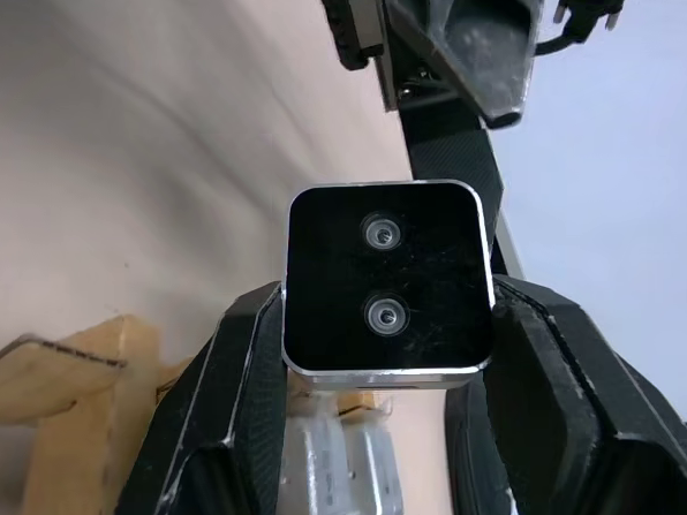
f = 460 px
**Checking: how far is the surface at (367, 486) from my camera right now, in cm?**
Estimated at 18.7 centimeters.

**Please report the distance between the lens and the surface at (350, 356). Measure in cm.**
Its depth is about 8.7 centimeters.

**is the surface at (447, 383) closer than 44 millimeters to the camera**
No

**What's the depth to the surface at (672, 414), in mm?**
Depth: 59 millimeters.

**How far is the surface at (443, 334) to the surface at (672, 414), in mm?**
The distance is about 37 millimeters.

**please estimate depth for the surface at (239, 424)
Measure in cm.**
Looks like 6.0 centimeters.

